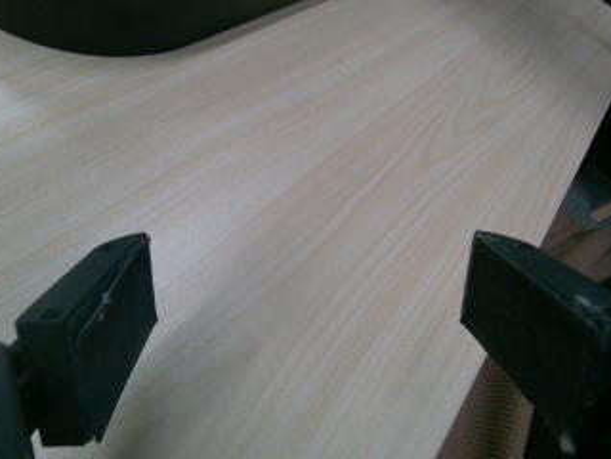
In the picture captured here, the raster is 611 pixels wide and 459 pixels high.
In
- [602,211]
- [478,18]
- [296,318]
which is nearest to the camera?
[296,318]

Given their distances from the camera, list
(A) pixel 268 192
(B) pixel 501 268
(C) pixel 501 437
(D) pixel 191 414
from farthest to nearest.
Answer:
1. (C) pixel 501 437
2. (A) pixel 268 192
3. (D) pixel 191 414
4. (B) pixel 501 268

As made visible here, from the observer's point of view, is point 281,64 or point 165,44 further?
point 281,64

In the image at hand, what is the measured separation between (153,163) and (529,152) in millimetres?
231

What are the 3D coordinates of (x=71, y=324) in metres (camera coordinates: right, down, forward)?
(-0.036, 0.015, 0.061)

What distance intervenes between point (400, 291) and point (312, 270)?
4.0 centimetres

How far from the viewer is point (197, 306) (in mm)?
146

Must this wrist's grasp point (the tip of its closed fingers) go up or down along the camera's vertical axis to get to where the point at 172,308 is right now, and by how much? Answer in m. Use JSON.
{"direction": "down", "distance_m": 0.020}

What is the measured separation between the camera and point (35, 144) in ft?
0.502

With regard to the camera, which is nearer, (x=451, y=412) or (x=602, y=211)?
(x=451, y=412)

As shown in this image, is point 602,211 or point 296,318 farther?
point 602,211

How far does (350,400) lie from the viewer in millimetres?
150

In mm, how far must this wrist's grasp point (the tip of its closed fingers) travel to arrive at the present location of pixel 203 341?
54

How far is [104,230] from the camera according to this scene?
5.77 inches

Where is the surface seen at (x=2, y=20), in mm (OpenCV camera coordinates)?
(-133, -92, 169)

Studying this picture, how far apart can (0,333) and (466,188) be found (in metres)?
0.220

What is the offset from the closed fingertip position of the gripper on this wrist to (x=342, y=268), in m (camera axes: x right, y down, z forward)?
(0.016, 0.009, 0.063)

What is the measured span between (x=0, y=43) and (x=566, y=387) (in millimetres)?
229

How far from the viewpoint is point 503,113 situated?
28.7 cm

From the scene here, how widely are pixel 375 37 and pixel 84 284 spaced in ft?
0.869

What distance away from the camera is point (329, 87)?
23.6 centimetres

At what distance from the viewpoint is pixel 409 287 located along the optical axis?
18.5 cm

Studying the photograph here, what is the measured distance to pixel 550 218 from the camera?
24.6 cm

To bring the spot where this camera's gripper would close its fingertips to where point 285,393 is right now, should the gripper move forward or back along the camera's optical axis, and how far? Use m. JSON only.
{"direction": "forward", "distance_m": 0.028}

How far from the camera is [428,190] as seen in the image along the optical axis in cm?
22.1

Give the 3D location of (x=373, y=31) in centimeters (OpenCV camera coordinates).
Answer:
(4.5, -13.3, 28.3)

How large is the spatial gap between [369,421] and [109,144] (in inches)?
5.79
